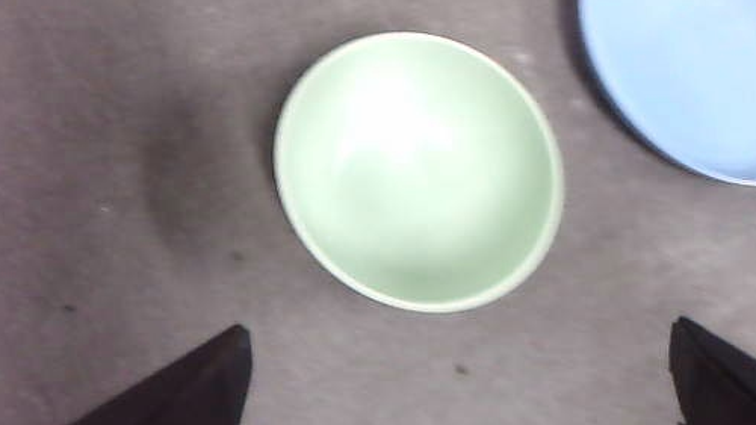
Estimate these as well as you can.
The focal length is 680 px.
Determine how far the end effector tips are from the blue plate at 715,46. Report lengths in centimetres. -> It measures 40.2 cm.
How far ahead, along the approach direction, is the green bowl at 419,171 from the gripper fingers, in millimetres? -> 237 mm forward.
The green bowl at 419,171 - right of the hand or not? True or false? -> false
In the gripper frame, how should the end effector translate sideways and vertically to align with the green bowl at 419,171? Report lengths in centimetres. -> Move 2.4 cm left and 5.4 cm down.
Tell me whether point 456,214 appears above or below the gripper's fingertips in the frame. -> In the frame, point 456,214 is above the gripper's fingertips.
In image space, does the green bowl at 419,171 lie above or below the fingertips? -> The green bowl at 419,171 appears above the fingertips in the camera image.
